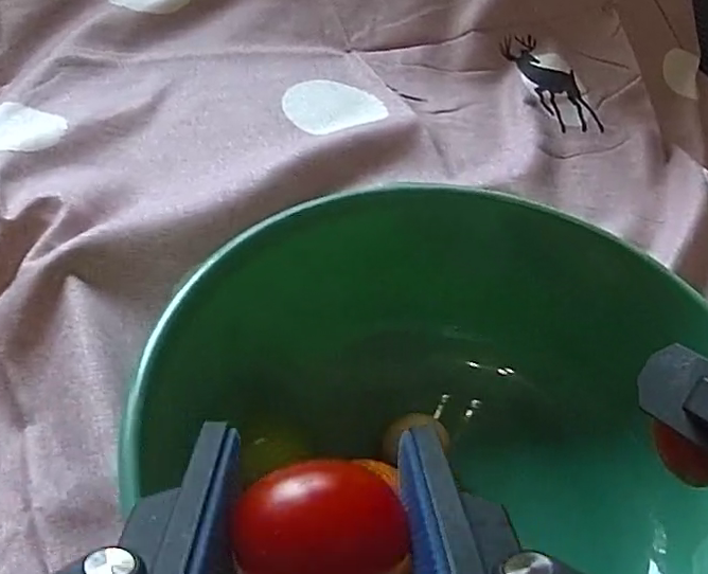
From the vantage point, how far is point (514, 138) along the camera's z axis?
41.3 cm

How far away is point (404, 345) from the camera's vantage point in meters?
0.247

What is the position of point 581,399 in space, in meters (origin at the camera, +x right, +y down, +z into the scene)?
(0.090, 0.045, 0.245)

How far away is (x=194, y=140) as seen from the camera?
0.342m

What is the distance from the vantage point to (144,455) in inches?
5.54

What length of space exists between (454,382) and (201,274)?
11.6 centimetres

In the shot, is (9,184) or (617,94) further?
(617,94)

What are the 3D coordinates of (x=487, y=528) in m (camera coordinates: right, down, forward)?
(0.020, 0.035, 0.089)

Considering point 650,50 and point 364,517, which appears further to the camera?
point 650,50

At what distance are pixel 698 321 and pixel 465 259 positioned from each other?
89mm

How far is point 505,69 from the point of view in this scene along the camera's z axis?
47.3 cm

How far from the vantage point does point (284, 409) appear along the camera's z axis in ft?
0.729

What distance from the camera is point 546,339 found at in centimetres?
24.6

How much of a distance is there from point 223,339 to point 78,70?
258 millimetres

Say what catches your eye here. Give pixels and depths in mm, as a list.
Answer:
- green bowl [695,522]: 197 mm
- red tomato [319,534]: 96 mm

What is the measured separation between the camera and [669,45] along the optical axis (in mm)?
531

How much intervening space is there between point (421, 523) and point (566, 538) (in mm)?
151
